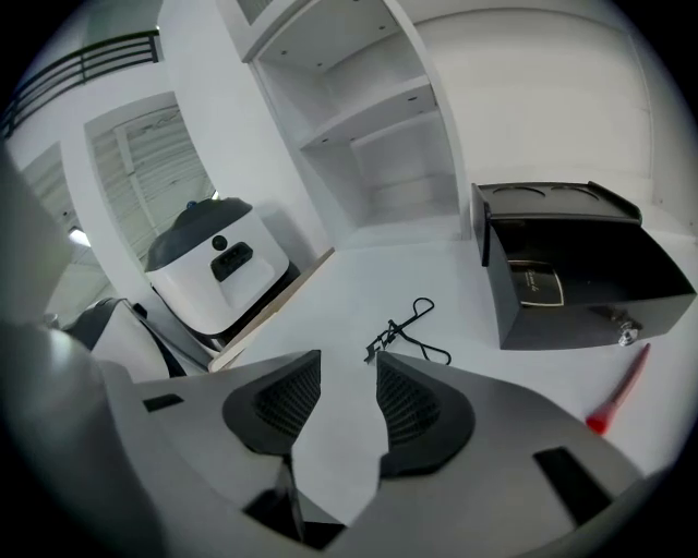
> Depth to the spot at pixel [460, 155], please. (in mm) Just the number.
171
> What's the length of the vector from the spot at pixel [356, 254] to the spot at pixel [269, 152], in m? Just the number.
0.658
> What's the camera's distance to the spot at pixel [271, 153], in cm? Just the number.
59.0
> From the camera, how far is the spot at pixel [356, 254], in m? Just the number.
0.354
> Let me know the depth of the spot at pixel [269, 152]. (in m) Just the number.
0.589
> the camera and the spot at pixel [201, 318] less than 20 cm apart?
No.
